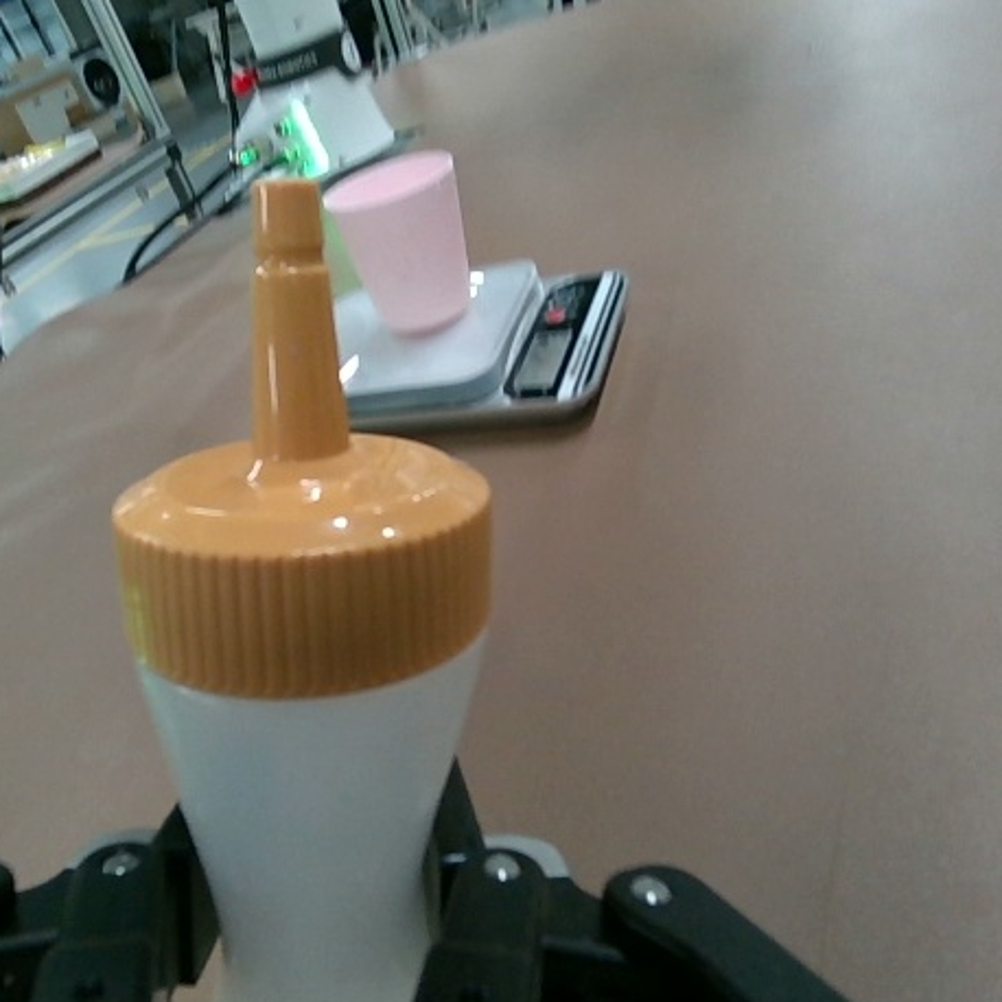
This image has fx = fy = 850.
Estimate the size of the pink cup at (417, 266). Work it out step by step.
True size ≈ 10.1 cm
Edges: (382, 162), (437, 326)
Apparent size = sqrt((437 - 382)^2 + (326 - 162)^2) = 173 px
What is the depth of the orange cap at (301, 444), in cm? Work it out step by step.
True size ≈ 5.8 cm
Edges: (301, 182), (301, 696)
Apparent size = 696 - 182 = 514 px
Distance = focal length * true size / apparent size = 850 * 5.8 / 514 = 9.6 cm
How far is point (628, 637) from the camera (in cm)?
31.9
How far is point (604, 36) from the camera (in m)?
1.180
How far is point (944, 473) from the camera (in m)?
0.332
